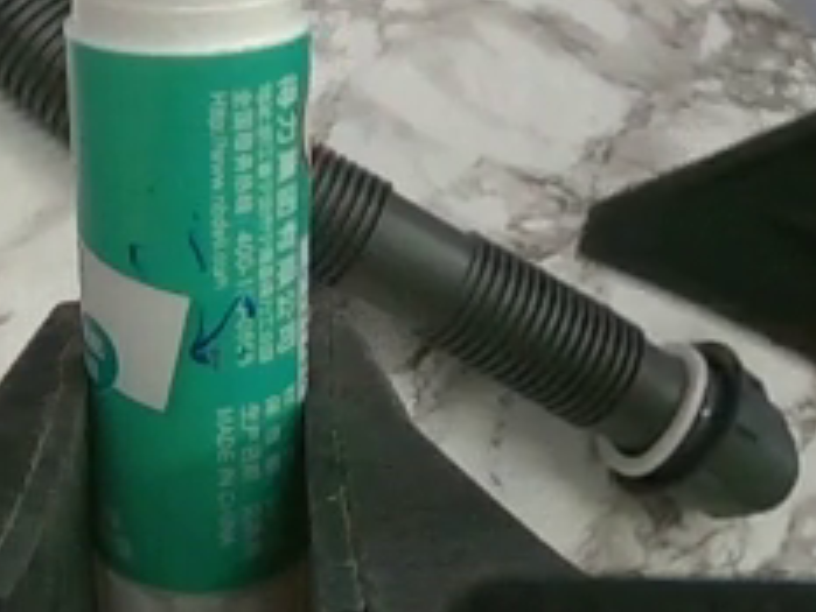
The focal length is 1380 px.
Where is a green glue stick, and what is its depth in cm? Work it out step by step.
Location: (190, 54)
Endpoints: (83, 271), (307, 266)
Span in the image = sqrt((307 - 83)**2 + (271 - 266)**2) = 224 px
Physical span ~ 1.8 cm
Depth = focal length * physical span / span in the image = 1380 * 1.8 / 224 = 11.1 cm
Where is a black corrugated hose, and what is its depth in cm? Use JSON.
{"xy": [681, 421], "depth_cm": 51.9}
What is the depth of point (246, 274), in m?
0.11
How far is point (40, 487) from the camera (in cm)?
9.4
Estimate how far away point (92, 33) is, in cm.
10.4
